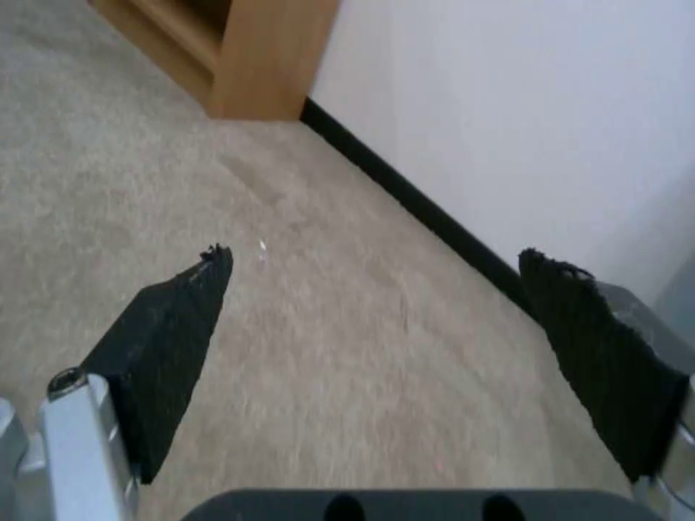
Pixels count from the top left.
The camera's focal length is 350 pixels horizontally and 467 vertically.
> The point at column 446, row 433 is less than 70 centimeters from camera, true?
yes
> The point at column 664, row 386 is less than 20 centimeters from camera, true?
yes
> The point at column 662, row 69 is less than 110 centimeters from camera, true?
yes
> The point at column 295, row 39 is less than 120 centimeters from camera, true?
yes
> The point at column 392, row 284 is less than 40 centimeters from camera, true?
no
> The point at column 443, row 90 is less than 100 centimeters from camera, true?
yes
